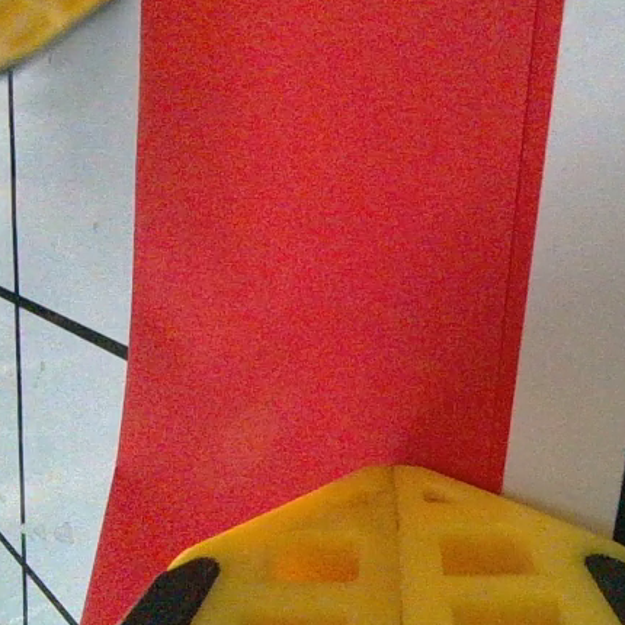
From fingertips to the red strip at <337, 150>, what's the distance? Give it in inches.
About 2.2 inches from the red strip at <337, 150>.
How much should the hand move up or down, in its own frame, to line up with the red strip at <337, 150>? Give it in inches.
You'd move 2.1 inches up.
